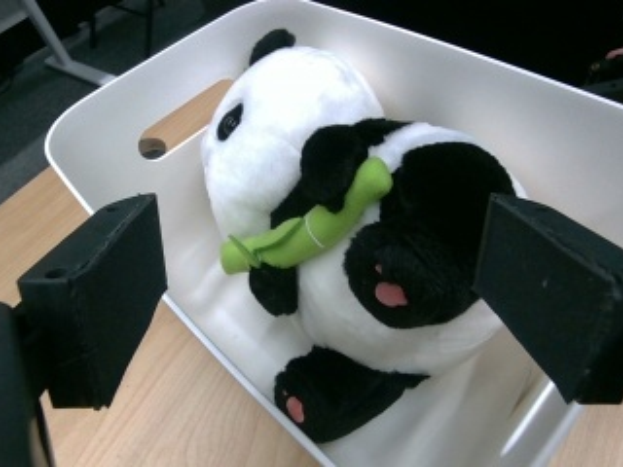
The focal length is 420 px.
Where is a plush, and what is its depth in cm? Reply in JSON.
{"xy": [349, 189], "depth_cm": 18.7}
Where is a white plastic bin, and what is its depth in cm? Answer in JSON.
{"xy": [600, 160], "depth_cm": 17.9}
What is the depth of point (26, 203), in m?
0.423
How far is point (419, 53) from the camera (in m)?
0.219
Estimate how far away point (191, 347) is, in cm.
29.8
